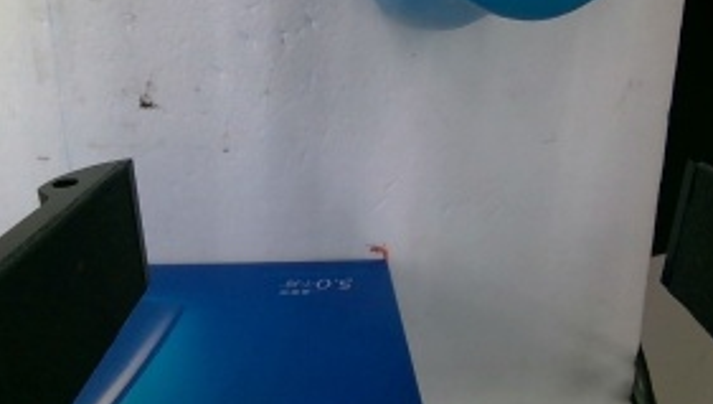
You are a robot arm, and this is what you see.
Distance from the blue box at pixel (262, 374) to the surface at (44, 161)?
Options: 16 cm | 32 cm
16 cm
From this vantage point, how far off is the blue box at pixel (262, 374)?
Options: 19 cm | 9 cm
19 cm
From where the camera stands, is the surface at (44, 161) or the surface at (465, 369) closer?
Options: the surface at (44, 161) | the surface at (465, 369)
the surface at (44, 161)
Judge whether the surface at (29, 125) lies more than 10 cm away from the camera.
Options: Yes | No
Yes
